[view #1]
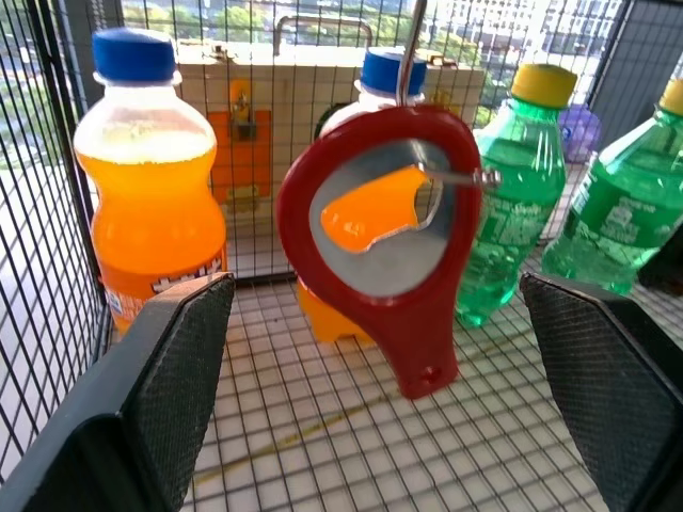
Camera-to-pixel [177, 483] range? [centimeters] 6.8 cm
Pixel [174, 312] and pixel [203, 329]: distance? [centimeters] 0.9 cm
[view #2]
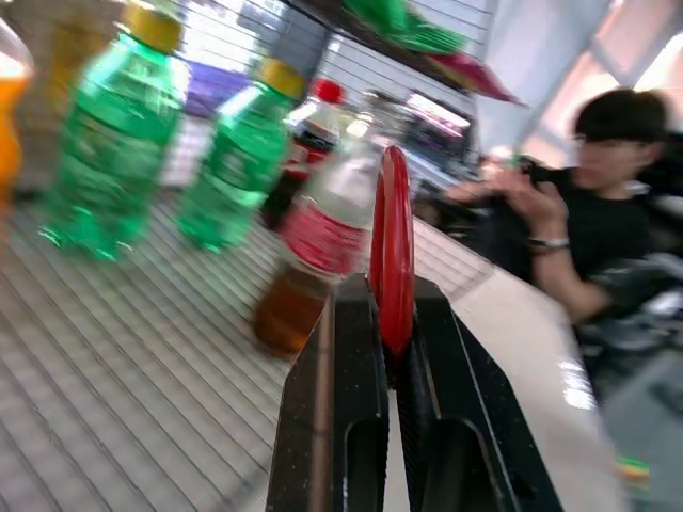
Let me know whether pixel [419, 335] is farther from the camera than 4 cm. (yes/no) yes
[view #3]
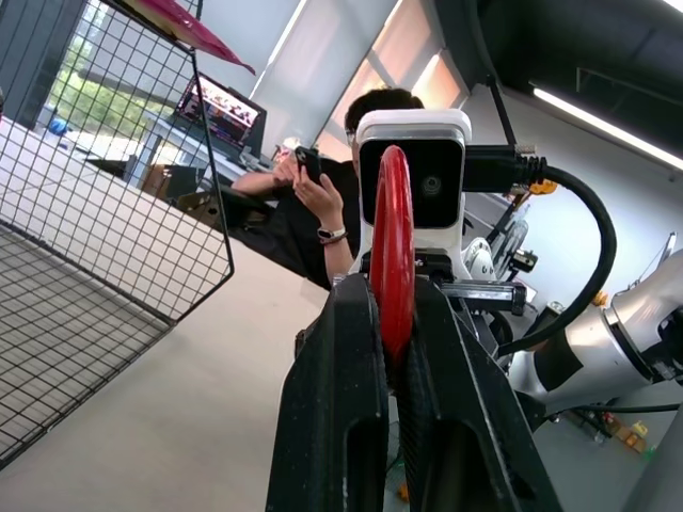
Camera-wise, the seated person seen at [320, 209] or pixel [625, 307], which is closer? pixel [625, 307]
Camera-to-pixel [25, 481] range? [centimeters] 18.8 cm
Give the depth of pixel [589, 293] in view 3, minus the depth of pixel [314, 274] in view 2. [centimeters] -9.3 cm
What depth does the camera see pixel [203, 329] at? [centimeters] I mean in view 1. 8.0 cm
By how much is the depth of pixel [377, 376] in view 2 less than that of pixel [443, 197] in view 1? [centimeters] 3.5 cm
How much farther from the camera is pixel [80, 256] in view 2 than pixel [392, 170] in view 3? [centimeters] 19.8 cm
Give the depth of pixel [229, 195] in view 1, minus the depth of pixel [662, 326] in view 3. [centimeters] 6.0 cm
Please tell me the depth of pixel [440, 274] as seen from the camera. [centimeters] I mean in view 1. 10.5 cm
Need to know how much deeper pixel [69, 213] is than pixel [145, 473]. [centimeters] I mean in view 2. 8.6 cm
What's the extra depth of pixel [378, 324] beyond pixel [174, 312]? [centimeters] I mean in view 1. 3.6 cm
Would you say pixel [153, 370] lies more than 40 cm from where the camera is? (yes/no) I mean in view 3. no
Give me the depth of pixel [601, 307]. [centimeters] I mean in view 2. 99.3 cm
